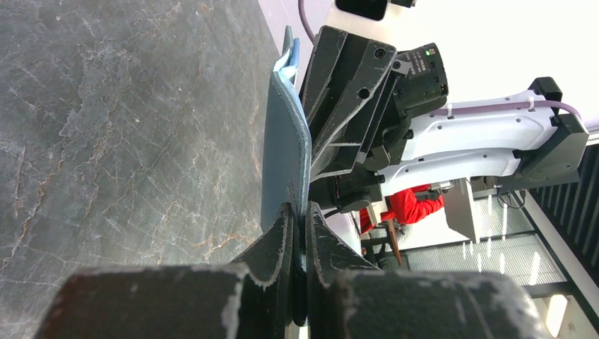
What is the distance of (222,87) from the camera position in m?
0.376

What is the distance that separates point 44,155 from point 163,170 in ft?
0.288

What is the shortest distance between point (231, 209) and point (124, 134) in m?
0.142

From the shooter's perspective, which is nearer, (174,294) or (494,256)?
(174,294)

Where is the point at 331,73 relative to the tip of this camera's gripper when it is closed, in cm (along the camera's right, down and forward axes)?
(2.2, -8.9, 7.2)

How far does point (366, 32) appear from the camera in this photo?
23.6cm

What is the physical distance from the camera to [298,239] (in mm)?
96

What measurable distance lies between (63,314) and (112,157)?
204 mm

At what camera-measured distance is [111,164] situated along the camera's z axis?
0.664 feet

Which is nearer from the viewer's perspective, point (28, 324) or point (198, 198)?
point (28, 324)

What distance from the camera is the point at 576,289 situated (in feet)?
11.782

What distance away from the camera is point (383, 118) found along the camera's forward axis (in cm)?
33.8

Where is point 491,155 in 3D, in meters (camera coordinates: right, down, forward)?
(0.259, -0.020, 0.421)

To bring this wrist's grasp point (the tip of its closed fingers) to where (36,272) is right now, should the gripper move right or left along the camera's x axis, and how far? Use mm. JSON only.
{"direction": "left", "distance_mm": 130}

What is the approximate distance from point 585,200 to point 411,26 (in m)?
4.022

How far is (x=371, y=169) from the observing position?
0.378 m

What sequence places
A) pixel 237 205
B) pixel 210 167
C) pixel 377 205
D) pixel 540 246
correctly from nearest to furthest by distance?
pixel 210 167 < pixel 237 205 < pixel 377 205 < pixel 540 246

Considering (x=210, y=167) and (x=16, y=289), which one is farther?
(x=210, y=167)

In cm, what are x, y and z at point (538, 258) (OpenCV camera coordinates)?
(307.3, 115.1, 396.8)

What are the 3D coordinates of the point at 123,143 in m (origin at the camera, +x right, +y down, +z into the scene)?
(-0.129, -0.019, 0.215)

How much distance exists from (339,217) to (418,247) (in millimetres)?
3957

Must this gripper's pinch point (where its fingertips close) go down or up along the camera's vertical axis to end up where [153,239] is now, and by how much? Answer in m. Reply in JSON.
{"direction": "down", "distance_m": 0.032}

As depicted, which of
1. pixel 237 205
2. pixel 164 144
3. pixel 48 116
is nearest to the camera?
pixel 48 116

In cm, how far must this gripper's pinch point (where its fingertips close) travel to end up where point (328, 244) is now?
5.9

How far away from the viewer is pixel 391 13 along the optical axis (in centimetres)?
23.6

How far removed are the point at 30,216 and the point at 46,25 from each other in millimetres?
115

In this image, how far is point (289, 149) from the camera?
142 millimetres
